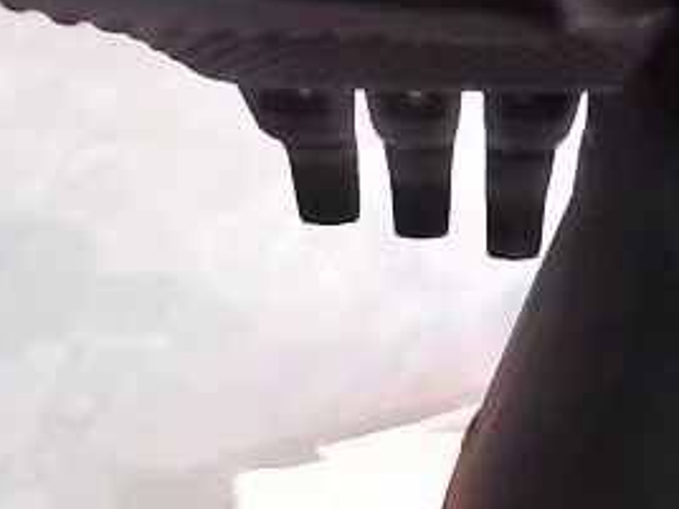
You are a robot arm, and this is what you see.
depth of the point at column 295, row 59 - 2.8 in.
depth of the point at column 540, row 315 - 2.7 in.
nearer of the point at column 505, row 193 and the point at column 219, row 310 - The point at column 505, row 193.
